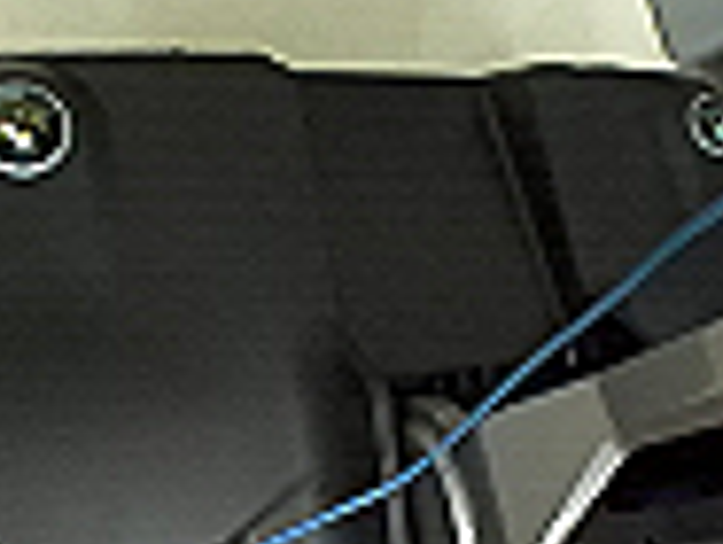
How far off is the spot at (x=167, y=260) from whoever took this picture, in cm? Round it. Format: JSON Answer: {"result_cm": 41}
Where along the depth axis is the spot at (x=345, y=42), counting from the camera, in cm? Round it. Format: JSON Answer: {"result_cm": 82}
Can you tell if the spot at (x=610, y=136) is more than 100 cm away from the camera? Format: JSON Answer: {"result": false}
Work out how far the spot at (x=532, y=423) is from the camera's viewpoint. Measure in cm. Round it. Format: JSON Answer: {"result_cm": 32}
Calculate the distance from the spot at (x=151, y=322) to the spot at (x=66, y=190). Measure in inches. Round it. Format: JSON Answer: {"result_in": 4}
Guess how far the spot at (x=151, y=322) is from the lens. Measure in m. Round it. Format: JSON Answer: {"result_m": 0.40}
